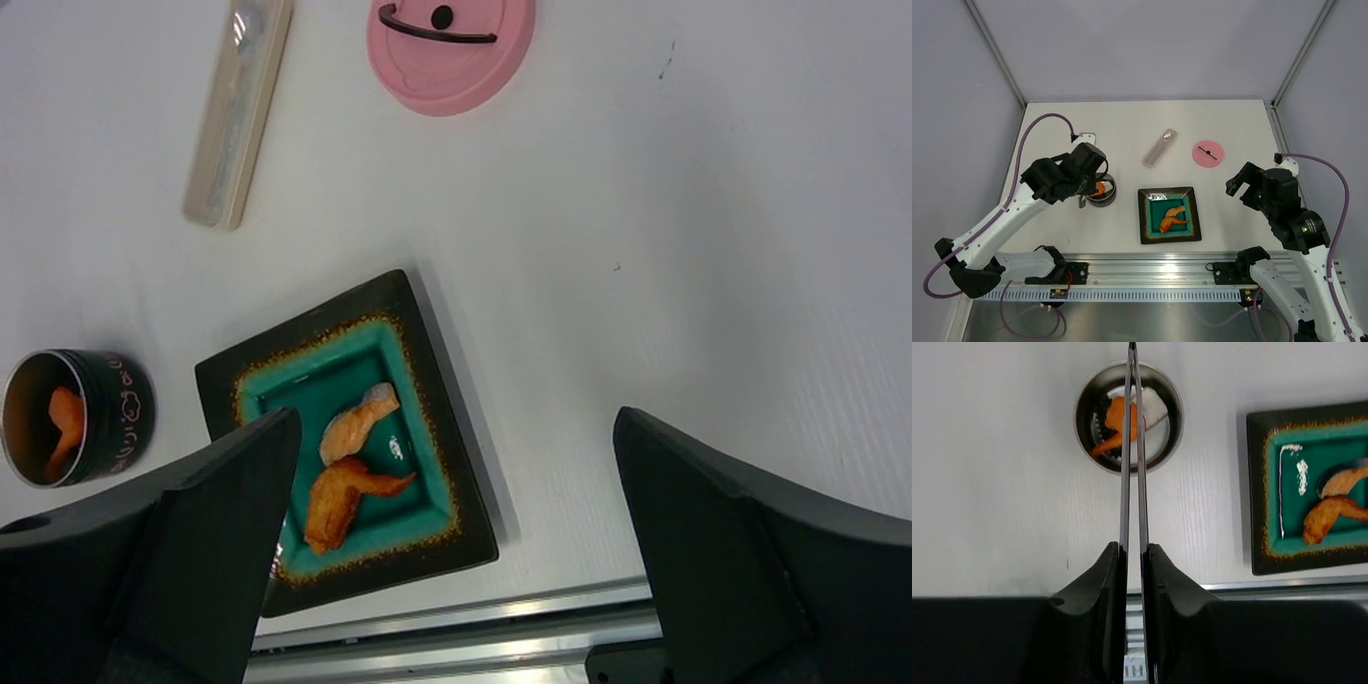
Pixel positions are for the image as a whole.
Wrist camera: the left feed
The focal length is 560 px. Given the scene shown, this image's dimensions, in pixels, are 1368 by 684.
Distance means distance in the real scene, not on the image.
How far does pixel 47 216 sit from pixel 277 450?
1.979 feet

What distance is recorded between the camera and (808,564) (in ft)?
0.22

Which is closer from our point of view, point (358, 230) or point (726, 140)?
point (726, 140)

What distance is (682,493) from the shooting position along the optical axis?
104 mm

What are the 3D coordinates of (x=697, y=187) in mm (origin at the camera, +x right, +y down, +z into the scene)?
(142, -97, 333)

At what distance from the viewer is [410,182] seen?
0.41 m

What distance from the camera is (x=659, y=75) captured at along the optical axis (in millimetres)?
343

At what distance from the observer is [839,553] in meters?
0.06

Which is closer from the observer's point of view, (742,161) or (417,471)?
(742,161)

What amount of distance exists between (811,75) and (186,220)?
1.504 feet

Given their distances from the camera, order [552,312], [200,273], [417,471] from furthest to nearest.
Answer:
[200,273]
[417,471]
[552,312]

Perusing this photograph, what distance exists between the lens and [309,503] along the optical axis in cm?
40.6

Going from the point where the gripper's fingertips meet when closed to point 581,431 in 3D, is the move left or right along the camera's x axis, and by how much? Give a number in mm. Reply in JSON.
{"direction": "right", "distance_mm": 78}

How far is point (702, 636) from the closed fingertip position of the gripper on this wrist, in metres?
0.07

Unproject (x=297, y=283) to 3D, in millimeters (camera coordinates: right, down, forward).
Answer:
(-132, -52, 445)

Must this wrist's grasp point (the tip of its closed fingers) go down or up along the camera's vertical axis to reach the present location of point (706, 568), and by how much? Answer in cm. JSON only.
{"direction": "down", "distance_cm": 1.8}

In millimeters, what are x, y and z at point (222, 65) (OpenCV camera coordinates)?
(-194, -229, 448)

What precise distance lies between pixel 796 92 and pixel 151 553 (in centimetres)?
37.6

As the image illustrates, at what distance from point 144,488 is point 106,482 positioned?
20.97 inches

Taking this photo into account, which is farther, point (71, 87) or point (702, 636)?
point (71, 87)

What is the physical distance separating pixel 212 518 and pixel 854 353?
329 millimetres

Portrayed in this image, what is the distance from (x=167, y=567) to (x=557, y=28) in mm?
392

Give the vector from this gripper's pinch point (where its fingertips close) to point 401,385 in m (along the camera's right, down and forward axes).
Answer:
(-0.041, 0.007, 0.244)

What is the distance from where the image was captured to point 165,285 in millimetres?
502

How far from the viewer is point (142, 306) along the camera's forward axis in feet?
1.69

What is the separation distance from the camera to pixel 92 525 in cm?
7.3

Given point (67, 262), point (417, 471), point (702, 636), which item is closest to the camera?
point (702, 636)
